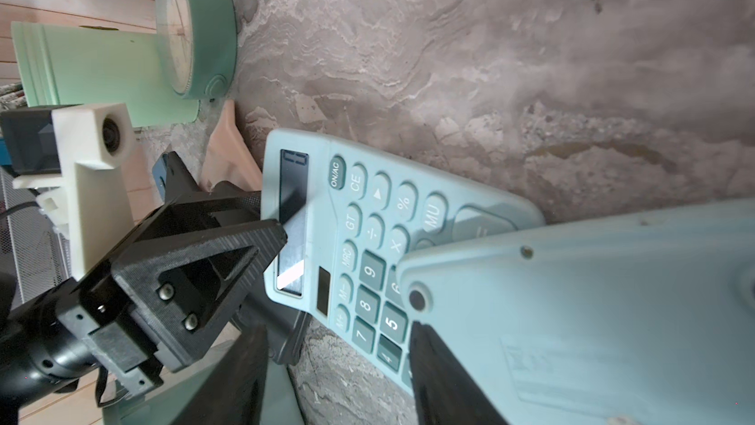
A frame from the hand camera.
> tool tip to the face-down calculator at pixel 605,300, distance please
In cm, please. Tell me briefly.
The distance from the fingertips to the face-down calculator at pixel 605,300 is 8.0 centimetres.
